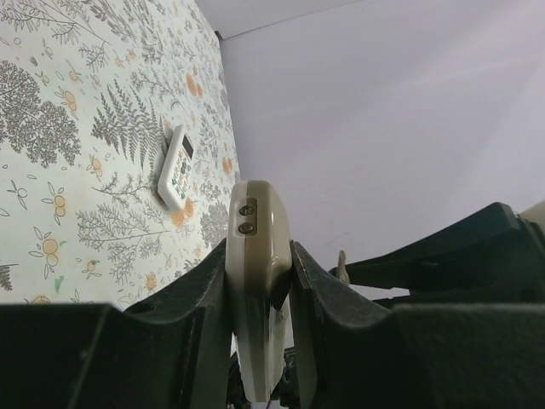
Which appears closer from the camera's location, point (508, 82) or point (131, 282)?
point (131, 282)

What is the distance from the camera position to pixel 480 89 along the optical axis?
764 mm

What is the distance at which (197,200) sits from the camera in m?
0.525

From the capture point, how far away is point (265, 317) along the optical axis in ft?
0.377

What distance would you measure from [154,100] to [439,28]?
72.5cm

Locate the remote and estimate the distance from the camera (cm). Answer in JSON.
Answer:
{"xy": [257, 282], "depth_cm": 10.4}

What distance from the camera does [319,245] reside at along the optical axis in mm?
821

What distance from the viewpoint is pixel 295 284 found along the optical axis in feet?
0.354

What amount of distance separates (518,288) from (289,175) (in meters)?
0.681

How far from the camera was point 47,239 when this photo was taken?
0.236 meters

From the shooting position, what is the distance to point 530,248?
0.194 m

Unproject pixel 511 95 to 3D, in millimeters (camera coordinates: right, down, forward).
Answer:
(558, -256, 749)

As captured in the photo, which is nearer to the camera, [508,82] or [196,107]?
[196,107]

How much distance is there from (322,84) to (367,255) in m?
0.439

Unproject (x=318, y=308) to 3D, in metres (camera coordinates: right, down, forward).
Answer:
(0.012, 0.023, 0.075)

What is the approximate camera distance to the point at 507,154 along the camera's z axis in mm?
742

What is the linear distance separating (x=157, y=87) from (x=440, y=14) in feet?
2.393

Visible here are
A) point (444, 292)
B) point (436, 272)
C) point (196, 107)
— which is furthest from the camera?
point (196, 107)
